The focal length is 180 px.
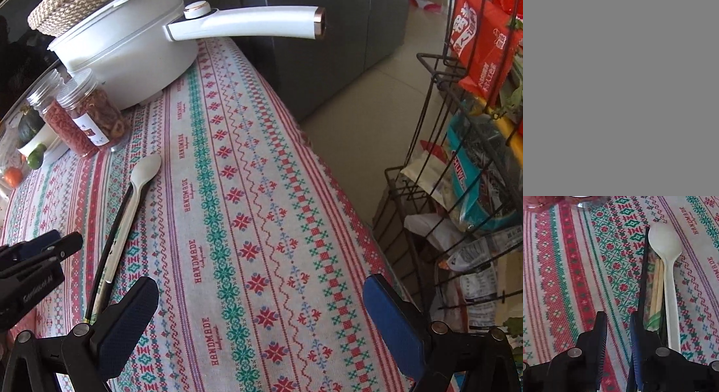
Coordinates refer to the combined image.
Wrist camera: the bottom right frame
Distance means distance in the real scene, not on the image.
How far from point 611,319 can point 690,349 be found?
0.256 feet

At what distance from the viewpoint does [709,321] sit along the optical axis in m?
0.165

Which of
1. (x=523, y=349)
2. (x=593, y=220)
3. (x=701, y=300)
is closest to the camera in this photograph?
(x=523, y=349)

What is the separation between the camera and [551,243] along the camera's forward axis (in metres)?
0.180

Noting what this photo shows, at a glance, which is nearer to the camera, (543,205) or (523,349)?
(523,349)

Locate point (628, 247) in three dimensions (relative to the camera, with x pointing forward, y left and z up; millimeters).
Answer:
(184, -8, 48)

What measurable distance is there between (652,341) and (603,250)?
4.59 inches

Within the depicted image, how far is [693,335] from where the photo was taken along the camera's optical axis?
160 millimetres

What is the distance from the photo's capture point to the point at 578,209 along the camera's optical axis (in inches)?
7.67

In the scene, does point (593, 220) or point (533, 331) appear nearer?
point (533, 331)

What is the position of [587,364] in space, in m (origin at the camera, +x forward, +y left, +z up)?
(0.080, 0.015, -0.033)

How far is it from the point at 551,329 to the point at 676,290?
4.82 inches

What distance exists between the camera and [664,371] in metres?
0.075

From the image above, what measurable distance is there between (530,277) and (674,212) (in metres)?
0.182

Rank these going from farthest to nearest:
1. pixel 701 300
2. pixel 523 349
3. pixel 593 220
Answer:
pixel 593 220 > pixel 701 300 > pixel 523 349

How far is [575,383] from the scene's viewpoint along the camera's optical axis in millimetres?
71

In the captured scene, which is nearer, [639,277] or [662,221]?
[639,277]

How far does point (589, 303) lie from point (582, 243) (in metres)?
0.064

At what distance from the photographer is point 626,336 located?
158mm

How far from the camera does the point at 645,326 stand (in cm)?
16.0

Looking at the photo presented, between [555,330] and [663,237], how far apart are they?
141mm

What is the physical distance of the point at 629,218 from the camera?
195mm

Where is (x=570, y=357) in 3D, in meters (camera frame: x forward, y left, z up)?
(0.080, 0.023, -0.030)
